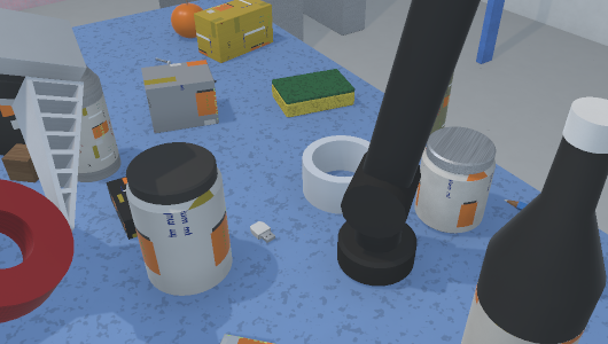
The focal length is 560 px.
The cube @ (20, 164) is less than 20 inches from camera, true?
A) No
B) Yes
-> A) No
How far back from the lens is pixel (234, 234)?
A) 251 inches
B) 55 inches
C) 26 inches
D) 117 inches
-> C) 26 inches
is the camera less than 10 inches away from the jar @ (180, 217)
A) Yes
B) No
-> B) No
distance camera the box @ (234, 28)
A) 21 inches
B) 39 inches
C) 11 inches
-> B) 39 inches
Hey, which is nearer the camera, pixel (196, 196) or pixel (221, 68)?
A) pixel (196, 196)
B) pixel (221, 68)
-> A) pixel (196, 196)
